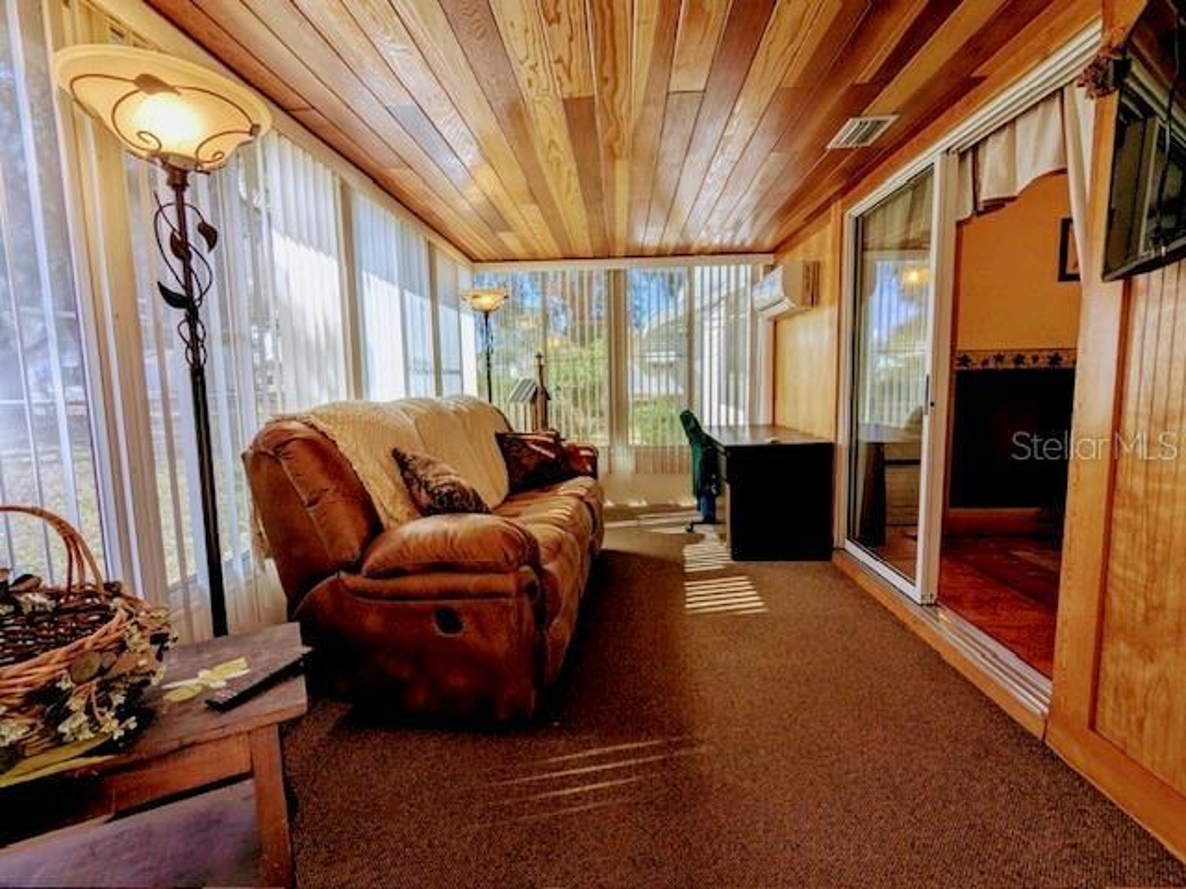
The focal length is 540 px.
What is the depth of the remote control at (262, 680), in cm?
103.2
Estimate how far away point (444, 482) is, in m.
2.105
